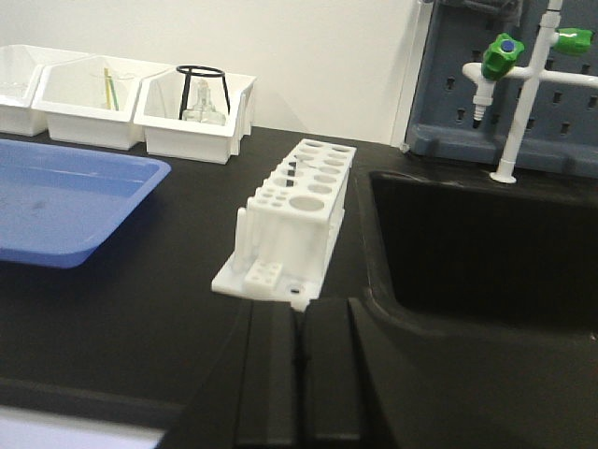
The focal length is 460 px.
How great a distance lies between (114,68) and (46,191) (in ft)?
1.35

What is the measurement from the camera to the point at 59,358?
336 mm

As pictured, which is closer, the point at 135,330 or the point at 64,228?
the point at 135,330

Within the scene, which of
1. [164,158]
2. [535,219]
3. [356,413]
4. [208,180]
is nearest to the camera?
[356,413]

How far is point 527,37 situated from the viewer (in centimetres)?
85.8

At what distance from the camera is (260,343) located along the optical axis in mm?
98

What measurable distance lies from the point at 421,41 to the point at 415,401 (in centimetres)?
91.4

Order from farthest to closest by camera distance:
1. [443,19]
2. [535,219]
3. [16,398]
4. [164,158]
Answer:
[443,19] > [535,219] > [164,158] > [16,398]

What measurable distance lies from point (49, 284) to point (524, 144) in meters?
0.84

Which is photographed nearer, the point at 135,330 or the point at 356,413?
the point at 356,413

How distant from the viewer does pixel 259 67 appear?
942mm

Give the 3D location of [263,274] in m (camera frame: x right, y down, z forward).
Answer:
(-0.032, 0.059, 0.428)

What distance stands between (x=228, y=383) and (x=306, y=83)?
912 mm

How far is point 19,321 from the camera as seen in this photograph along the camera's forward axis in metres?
0.37

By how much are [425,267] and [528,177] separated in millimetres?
255

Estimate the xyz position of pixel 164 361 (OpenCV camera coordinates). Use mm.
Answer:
(-99, 112, 345)

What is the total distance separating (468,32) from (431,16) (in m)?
0.07

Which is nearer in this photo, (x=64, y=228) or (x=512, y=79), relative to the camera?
(x=64, y=228)

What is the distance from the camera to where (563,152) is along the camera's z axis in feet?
2.91

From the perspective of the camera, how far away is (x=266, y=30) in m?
0.91

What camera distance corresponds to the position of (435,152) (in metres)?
0.87

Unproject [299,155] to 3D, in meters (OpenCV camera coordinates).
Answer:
(0.001, -0.061, 0.514)

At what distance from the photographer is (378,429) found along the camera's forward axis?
0.07 m
